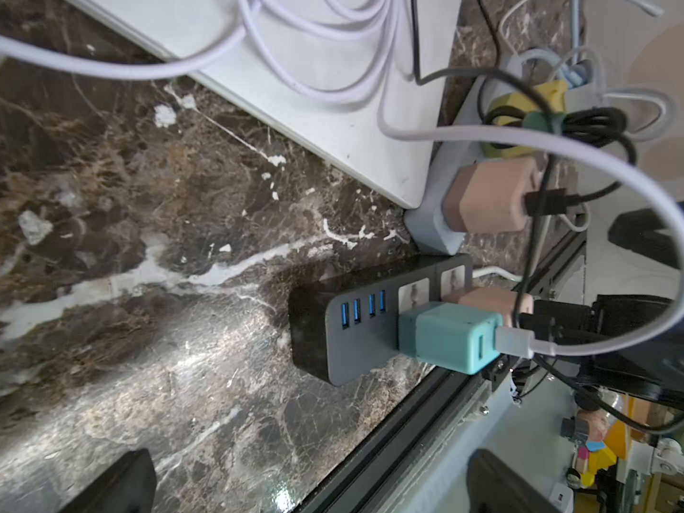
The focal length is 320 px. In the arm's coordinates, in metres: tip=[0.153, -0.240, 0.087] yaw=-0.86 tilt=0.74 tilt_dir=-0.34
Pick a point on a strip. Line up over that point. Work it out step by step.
Strip: pixel (348, 336)
Going straight down, the gripper lands at: (205, 379)
Offset right in the picture ~ 0.068 m
Offset up in the picture ~ 0.014 m
Picture right, in the arm's axes = (cos(yaw), sin(yaw)) = (cos(-0.86), sin(-0.86)) = (0.652, -0.758)
Picture up, in the arm's axes = (-sin(yaw), cos(yaw)) = (0.758, 0.652)
Move = offset right * picture right + offset up * picture up = 0.068 * (0.652, -0.758) + 0.014 * (0.758, 0.652) = (0.055, -0.042) m
New position = tip + move = (0.153, -0.240) + (0.055, -0.042) = (0.208, -0.282) m
Distance to move = sqrt(0.055**2 + (-0.042)**2) = 0.069 m
Lined up already (within 0.02 m)? 0.069 >= 0.02, so no
